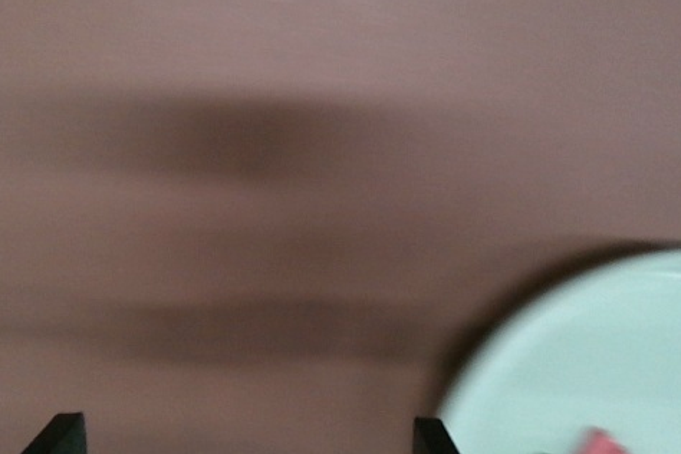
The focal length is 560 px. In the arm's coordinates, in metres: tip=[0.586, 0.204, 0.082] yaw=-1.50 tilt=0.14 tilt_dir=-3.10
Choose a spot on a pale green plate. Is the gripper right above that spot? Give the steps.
Pale green plate: at (634, 349)
Where the gripper would land: (265, 313)
Error right in the image ≈ 0.167 m
Error up in the image ≈ -0.021 m
Image right, in the arm's axes = (cos(yaw), sin(yaw)) = (cos(-1.50), sin(-1.50)) = (0.071, -0.997)
Image up, in the arm's axes = (-sin(yaw), cos(yaw)) = (0.997, 0.071)
Move = error right × image right + error up × image up = 0.167 × (0.071, -0.997) + (-0.021) × (0.997, 0.071) = (-0.009, -0.168) m
Target = tip + move = (0.586, 0.204) + (-0.009, -0.168) = (0.577, 0.036) m
Distance to move = √((-0.009)² + (-0.168)²) = 0.168 m
Lined up (within 0.02 m)? 0.168 ≥ 0.02, so no
